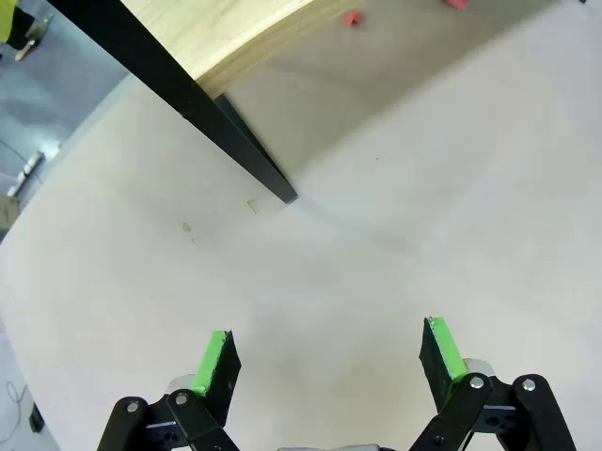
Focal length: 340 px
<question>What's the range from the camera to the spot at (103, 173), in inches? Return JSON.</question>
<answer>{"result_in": 11.5}</answer>
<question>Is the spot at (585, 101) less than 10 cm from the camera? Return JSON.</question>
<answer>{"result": false}</answer>
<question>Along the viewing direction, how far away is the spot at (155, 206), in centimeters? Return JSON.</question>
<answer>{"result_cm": 27.5}</answer>
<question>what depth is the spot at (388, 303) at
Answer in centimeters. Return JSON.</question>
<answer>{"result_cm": 23.2}</answer>
